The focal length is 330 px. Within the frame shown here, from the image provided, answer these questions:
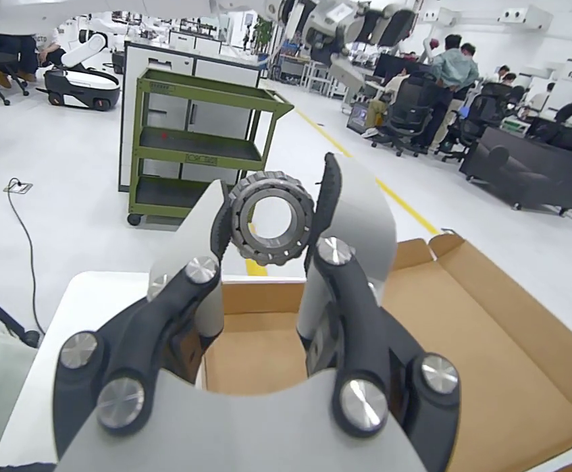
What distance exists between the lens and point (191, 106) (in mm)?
1575

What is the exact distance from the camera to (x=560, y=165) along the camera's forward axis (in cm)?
278.9

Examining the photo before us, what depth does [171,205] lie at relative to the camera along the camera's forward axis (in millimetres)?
1620

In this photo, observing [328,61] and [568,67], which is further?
[568,67]

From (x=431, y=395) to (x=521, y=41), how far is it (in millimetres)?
7029

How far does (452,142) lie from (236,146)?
3344 mm

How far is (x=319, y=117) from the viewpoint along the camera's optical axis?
4.352 metres

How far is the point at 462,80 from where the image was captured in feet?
10.345

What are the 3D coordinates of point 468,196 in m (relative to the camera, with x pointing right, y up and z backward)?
(1.736, 0.369, -3.163)

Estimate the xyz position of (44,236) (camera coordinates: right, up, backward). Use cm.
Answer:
(-112.3, -1.5, -140.4)

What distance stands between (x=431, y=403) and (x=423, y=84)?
386.0cm

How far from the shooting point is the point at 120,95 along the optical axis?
307.5 cm

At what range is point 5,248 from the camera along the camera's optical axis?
1291mm

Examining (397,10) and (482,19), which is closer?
(397,10)

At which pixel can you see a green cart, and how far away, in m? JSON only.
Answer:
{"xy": [194, 144], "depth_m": 1.552}

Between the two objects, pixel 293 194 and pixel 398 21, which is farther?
pixel 398 21

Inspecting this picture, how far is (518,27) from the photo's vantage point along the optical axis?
16.187ft

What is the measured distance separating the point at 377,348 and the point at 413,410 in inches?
0.53

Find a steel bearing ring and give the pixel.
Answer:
[273,217]
